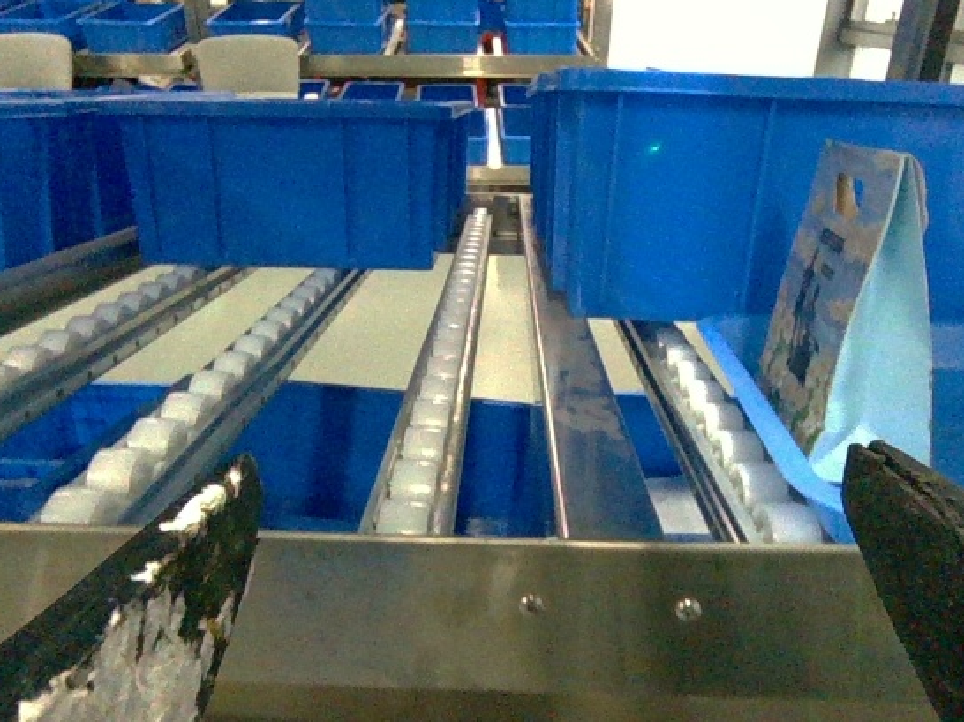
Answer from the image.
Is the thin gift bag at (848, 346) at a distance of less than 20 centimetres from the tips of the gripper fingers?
Nope
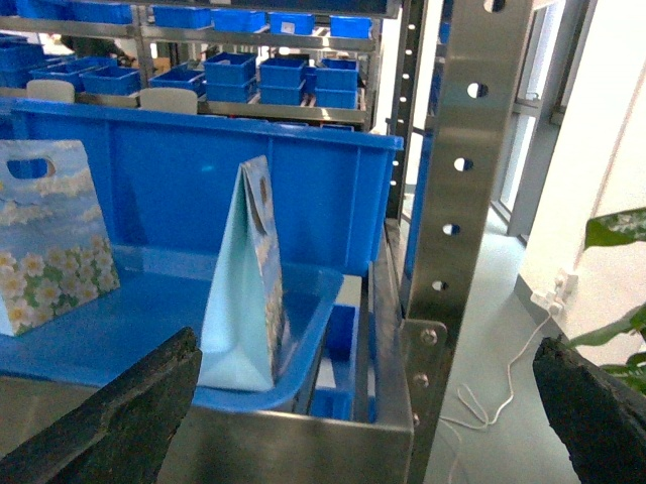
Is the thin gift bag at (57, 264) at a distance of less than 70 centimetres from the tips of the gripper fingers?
Yep
